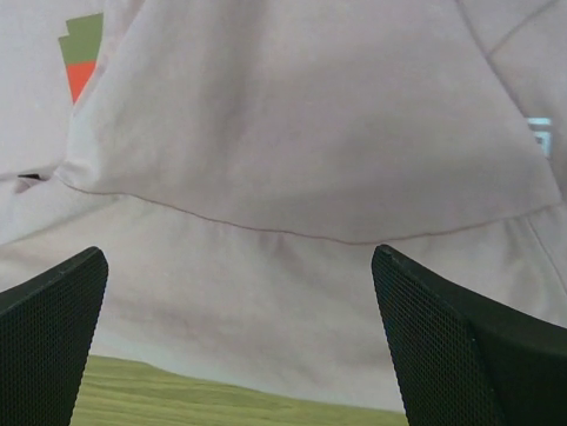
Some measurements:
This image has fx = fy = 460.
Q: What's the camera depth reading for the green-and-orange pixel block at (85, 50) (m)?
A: 0.21
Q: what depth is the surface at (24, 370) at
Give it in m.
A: 0.10
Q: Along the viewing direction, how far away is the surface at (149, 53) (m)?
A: 0.20
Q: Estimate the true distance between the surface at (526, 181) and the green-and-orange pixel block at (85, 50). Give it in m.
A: 0.20
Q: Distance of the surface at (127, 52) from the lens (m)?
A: 0.20
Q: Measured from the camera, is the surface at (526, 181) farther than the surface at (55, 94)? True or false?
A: false
